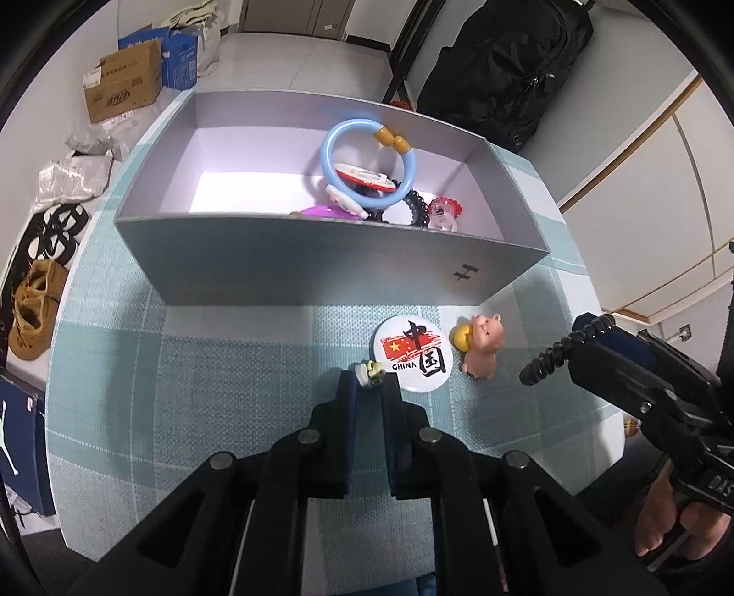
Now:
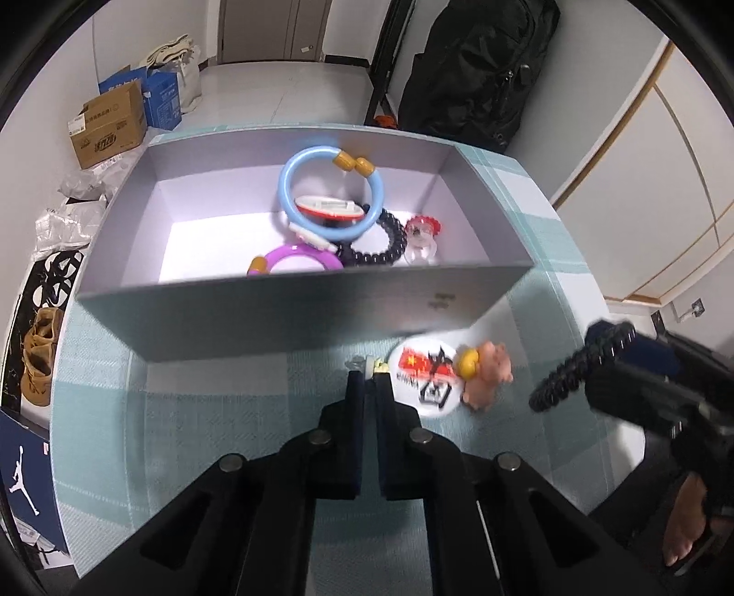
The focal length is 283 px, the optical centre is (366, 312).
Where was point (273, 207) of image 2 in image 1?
[306, 170]
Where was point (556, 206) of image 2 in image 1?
[562, 211]
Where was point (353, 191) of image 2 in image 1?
[383, 166]
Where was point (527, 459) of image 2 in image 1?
[521, 434]
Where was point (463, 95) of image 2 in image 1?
[486, 93]
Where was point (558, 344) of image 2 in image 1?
[553, 333]
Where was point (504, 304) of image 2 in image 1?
[509, 290]
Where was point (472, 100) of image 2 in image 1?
[495, 99]
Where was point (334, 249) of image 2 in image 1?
[365, 215]
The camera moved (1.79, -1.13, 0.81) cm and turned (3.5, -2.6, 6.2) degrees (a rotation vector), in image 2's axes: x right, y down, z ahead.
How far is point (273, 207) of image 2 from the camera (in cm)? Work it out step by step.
In image 1: (306, 170)
Lens distortion: too large to triangulate
Depth ≈ 16.2 cm
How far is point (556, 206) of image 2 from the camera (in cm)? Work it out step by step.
In image 1: (562, 211)
Lens distortion: too large to triangulate
Depth ≈ 36.4 cm
